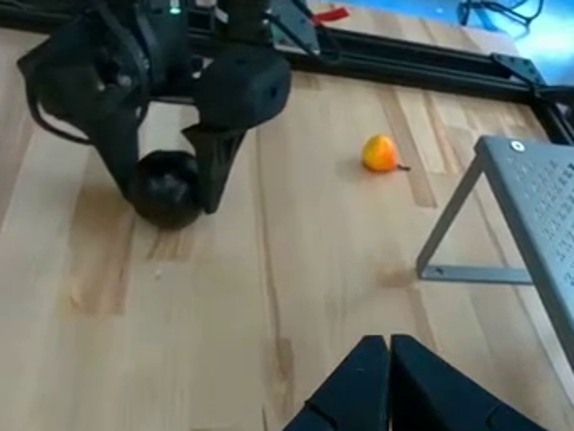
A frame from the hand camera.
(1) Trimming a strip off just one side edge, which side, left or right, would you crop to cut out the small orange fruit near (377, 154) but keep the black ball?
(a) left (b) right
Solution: b
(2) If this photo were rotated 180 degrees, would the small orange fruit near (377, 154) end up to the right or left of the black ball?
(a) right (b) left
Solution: b
